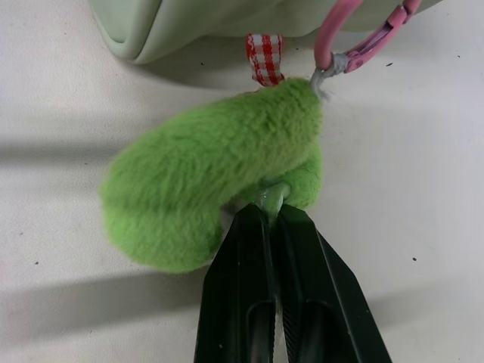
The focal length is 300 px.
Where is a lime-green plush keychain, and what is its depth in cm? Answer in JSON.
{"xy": [204, 193], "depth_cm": 7.2}
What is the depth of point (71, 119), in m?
0.09
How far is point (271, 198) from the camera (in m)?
0.08
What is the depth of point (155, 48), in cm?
8.9
